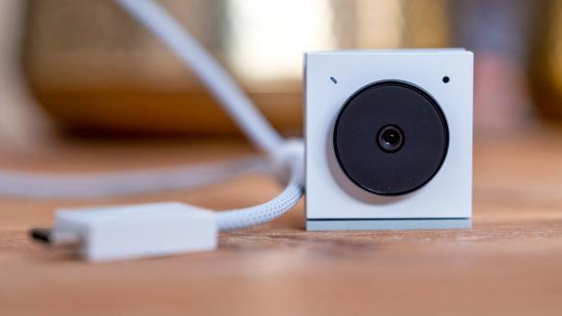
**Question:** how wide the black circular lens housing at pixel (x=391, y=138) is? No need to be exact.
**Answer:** 24mm

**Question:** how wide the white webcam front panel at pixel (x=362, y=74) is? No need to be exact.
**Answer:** 38mm

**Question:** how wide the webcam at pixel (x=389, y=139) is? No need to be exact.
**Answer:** 35mm

